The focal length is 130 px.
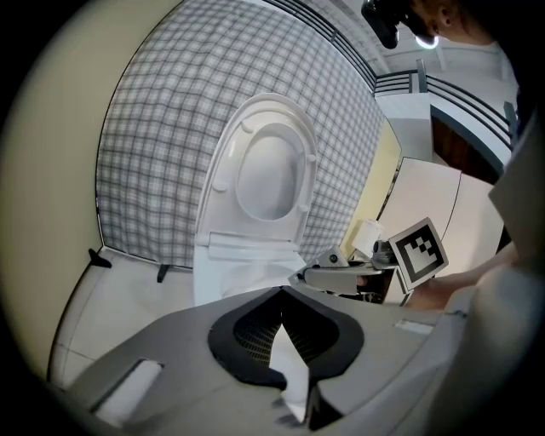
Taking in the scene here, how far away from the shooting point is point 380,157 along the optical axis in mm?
1011

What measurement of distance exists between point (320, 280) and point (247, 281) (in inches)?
11.27

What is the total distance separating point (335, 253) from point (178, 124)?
2.393 feet

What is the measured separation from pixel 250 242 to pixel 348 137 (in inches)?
38.62

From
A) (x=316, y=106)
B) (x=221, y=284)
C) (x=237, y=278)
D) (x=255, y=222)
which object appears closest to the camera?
(x=221, y=284)

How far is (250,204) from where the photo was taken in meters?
0.433

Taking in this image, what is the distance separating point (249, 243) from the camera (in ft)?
1.327

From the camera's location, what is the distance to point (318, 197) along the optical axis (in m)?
0.864

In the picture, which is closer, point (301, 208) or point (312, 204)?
point (301, 208)

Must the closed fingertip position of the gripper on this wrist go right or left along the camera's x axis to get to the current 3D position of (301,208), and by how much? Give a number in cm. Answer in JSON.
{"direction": "right", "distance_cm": 9.0}

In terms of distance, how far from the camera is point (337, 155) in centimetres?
78.7

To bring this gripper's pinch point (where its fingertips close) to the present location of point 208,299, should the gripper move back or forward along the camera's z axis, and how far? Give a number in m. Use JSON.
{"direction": "forward", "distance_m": 0.100}

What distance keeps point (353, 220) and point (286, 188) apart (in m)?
1.042

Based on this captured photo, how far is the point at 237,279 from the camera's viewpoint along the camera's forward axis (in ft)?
1.169

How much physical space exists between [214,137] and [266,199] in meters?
0.381

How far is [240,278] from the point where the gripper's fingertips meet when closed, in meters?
0.304

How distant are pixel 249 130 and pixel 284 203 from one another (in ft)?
0.922

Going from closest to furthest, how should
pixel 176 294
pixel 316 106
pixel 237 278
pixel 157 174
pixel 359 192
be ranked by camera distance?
pixel 237 278
pixel 157 174
pixel 176 294
pixel 316 106
pixel 359 192

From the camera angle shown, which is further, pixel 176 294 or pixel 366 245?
pixel 366 245

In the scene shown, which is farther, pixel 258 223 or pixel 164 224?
pixel 164 224

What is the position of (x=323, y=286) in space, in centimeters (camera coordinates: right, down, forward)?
(7.0, 9.6, 16.7)

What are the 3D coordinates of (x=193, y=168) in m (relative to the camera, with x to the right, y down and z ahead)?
(-0.366, -0.235, 0.505)

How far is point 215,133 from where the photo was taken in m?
0.479

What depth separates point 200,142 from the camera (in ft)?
1.547

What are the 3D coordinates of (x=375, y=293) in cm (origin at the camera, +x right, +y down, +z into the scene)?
(13.2, 9.7, 13.0)

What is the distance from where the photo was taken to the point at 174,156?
455mm

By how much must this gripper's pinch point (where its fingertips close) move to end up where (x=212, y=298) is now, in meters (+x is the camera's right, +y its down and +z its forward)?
(-0.130, 0.102, 0.106)
